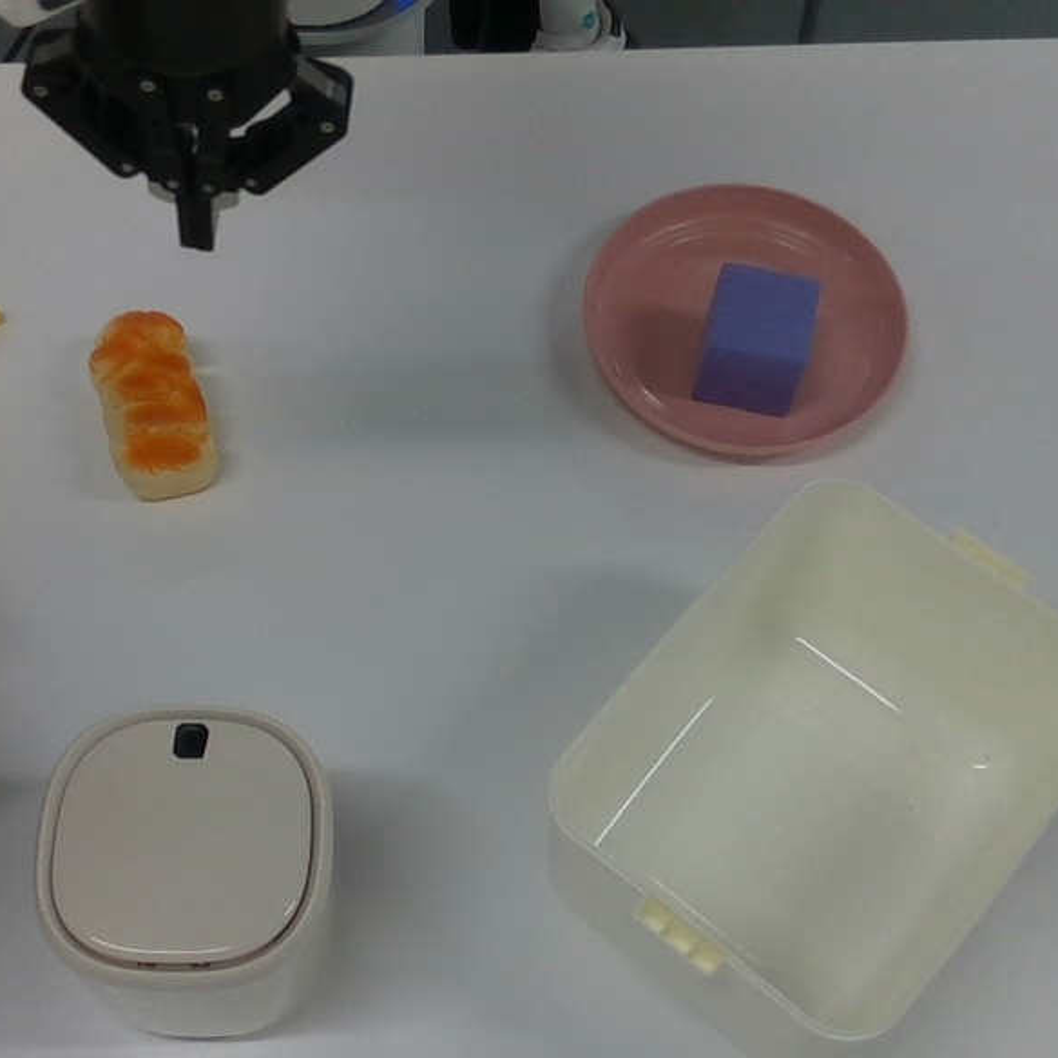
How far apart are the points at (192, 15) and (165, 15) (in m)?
0.009
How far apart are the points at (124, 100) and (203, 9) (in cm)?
8.7
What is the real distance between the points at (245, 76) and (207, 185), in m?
0.064
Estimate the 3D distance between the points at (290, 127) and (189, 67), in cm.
6.5
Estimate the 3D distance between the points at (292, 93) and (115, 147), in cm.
7.8
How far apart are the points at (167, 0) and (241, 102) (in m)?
0.077
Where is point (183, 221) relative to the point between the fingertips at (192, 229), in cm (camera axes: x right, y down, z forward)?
-0.1, 0.1, -1.7
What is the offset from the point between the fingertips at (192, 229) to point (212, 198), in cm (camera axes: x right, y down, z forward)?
1.3, -0.5, -3.0
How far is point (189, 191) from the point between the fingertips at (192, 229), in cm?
3.7
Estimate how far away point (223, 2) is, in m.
0.543
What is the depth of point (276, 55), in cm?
59.3
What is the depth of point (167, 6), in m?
0.539
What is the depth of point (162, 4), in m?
0.538
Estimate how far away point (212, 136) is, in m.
0.623
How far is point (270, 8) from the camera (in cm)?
56.7
